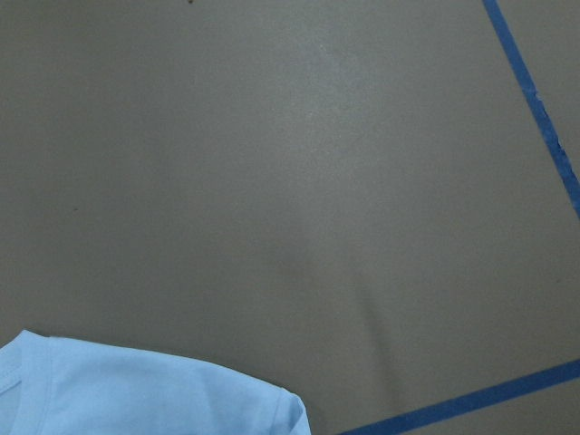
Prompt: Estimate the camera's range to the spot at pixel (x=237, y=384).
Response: 0.255 meters

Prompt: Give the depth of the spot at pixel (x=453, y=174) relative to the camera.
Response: 0.283 meters

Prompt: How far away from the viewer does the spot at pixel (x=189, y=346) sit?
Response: 0.263 meters

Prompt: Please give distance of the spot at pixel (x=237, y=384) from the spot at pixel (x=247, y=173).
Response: 0.136 meters

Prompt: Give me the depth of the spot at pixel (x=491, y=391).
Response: 0.251 meters

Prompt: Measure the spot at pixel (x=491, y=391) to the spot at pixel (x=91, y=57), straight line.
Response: 0.356 meters

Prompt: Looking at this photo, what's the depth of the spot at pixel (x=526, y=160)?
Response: 0.283 meters

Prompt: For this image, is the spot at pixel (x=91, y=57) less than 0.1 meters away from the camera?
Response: no

